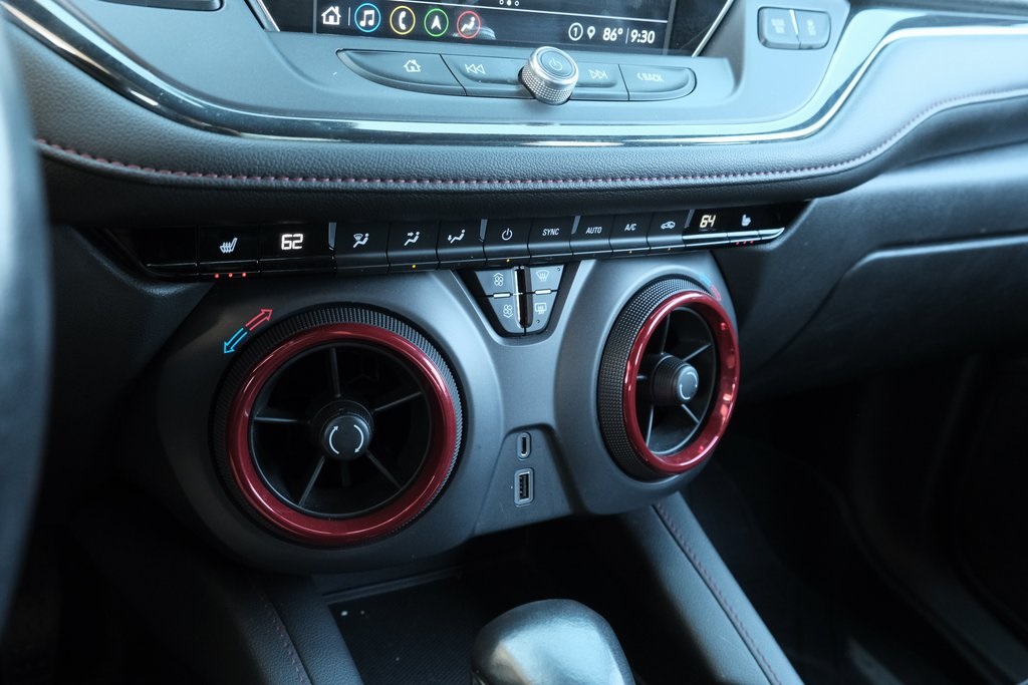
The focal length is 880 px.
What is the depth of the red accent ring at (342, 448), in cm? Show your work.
Opposite edges: (223, 433), (461, 433)
Physical size ≈ 10.0 cm
Size in the image = 461 - 223 = 238 px
Distance from the camera = focal length · physical size / size in the image = 880 · 10.0 / 238 = 37.0 cm
